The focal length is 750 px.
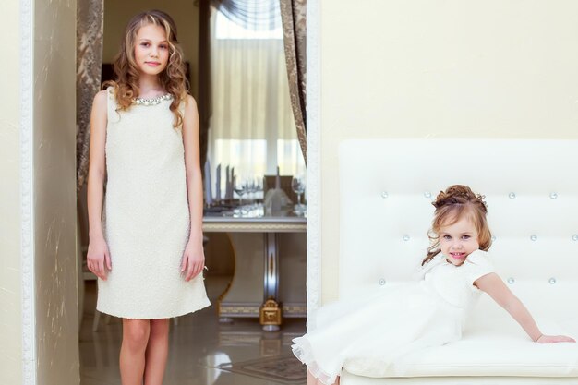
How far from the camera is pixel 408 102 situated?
9.75ft

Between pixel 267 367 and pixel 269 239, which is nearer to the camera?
pixel 267 367

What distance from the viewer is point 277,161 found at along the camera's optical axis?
8.61 metres

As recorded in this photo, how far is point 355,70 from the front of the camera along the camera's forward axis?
297 centimetres

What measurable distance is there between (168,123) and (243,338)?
2547 mm

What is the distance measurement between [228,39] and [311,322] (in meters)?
6.34

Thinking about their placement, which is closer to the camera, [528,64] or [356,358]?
[356,358]

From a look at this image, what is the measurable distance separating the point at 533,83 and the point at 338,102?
774 millimetres

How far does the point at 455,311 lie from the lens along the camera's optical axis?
2.41 m

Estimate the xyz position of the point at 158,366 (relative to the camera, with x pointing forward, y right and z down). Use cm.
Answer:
(280, -48, 65)

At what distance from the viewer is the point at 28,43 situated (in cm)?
294

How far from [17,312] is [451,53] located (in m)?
2.00

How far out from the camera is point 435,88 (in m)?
2.97

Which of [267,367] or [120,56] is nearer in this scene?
[120,56]

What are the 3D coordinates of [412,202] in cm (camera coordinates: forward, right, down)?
(291, 48, 4)

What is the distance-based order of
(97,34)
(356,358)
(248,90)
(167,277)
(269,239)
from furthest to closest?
(248,90) > (269,239) > (97,34) > (167,277) > (356,358)

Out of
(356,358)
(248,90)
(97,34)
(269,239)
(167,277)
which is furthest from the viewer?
(248,90)

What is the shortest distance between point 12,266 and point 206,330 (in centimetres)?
240

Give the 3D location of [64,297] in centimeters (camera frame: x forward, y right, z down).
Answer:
(335, -100, 47)

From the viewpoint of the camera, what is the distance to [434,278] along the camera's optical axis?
2.49 m

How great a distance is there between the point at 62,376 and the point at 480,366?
1931 mm

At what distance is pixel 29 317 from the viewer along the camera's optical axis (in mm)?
2965

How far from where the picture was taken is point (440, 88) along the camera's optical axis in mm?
2973
